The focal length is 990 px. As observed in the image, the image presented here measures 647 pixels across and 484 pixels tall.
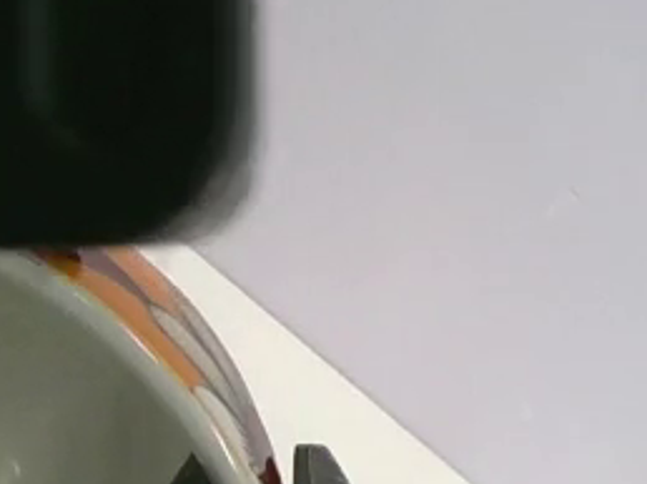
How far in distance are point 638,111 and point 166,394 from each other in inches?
14.78

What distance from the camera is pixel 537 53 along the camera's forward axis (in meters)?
0.434

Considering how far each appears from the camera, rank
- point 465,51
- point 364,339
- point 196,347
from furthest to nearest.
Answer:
point 364,339
point 465,51
point 196,347

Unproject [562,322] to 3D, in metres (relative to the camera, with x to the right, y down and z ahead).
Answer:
(0.125, 0.043, 0.518)

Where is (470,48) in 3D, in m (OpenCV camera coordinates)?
(0.063, -0.083, 0.438)

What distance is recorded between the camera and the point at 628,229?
0.477 m

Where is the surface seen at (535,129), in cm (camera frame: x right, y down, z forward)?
(9.6, -5.0, 45.5)

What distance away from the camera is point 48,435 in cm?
16.4

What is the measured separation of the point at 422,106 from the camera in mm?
458

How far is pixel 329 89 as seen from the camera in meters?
0.461

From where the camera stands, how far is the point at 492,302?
20.38 inches

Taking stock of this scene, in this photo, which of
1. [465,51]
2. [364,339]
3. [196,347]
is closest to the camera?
[196,347]

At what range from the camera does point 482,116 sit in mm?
455

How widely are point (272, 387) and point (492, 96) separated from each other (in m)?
0.188

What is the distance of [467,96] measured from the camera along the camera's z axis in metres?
0.451

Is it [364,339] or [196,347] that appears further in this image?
[364,339]

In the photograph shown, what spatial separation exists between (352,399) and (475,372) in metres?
0.071

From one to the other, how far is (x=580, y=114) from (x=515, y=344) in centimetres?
14.2

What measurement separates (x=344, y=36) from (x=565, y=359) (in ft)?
0.706

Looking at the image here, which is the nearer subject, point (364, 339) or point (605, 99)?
point (605, 99)

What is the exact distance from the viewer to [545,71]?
1.436 ft

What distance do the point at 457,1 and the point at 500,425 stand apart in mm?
257

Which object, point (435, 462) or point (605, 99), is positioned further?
point (435, 462)
